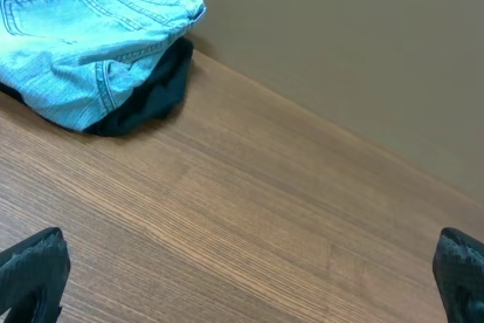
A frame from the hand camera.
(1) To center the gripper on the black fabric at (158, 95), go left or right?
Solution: Left
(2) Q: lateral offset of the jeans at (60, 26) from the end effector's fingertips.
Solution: Left: 22.6 centimeters
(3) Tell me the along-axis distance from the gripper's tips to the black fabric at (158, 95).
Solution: 31.7 centimeters
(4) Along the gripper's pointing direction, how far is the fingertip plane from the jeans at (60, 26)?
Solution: 36.7 centimeters
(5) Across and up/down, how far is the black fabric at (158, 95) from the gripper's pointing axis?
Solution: Left: 10.7 centimeters, then down: 9.6 centimeters
